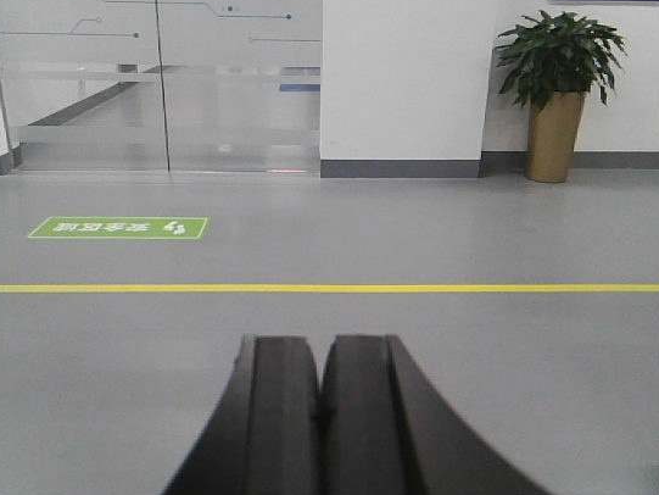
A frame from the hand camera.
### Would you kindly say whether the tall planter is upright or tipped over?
The tall planter is standing upright.

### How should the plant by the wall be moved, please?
Keep it upright, holding the pot, not the leaves.

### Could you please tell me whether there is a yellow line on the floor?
Yes, a yellow line runs across the floor.

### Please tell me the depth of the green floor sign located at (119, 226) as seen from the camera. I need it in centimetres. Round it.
Around 272 centimetres.

